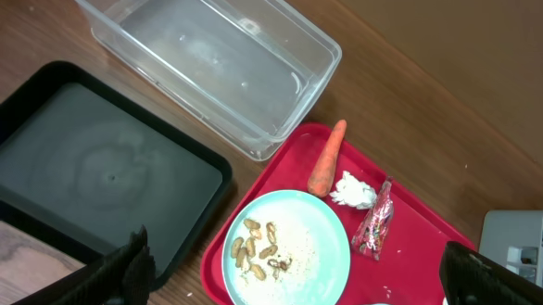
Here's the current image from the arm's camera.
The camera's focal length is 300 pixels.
**From the viewpoint of the camera, is the black tray @ (106,173) to the right or left of the red snack wrapper?
[a] right
[b] left**
[b]

**Would a person carrying the carrot over to the black tray @ (106,173) have to move it toward the right or the left side of the photo?
[a] right
[b] left**
[b]

**If the robot picked up the black tray @ (106,173), which way would it have to carry it in the image to reach the red snack wrapper, down or up?
[a] down
[b] up**
[a]

